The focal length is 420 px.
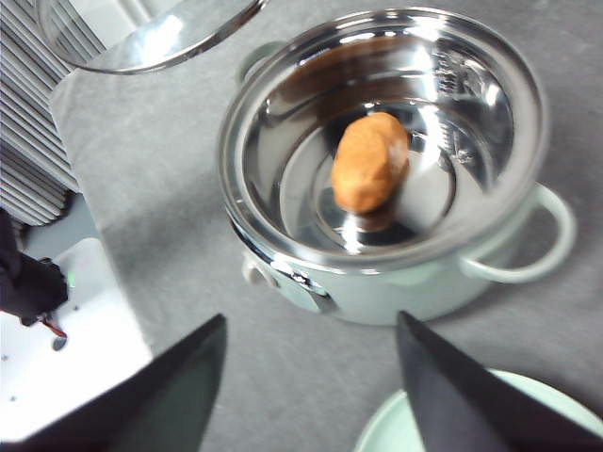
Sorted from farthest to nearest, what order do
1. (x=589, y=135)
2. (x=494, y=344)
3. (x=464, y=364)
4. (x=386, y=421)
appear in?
(x=589, y=135), (x=494, y=344), (x=386, y=421), (x=464, y=364)

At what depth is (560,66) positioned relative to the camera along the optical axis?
1.480 ft

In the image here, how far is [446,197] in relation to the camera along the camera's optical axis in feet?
1.25

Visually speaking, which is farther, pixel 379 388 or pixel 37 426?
pixel 37 426

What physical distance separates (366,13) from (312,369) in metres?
0.31

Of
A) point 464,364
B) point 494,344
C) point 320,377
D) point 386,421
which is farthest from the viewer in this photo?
point 320,377

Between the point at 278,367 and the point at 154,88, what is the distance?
1.451 feet

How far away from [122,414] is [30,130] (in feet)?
5.15

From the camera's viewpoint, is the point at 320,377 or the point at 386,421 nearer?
the point at 386,421

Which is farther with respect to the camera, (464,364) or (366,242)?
(366,242)

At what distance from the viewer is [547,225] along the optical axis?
1.247 ft

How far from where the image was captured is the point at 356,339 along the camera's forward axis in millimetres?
378

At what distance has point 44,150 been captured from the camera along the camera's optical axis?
142.2 centimetres

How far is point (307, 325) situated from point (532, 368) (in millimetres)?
187

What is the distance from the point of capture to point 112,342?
0.44 metres

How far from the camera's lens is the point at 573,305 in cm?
34.5

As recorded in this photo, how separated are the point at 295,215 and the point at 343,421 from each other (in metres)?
0.18

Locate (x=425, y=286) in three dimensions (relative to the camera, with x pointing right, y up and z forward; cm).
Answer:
(7.6, -4.1, 28.2)

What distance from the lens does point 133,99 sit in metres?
0.61

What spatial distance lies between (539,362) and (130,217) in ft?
1.47

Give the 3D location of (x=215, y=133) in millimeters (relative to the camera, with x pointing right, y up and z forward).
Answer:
(-120, 116, 541)

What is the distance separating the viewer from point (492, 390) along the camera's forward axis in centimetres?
8.2

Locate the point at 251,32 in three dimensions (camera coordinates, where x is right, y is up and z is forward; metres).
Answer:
(-0.084, 0.276, 0.614)
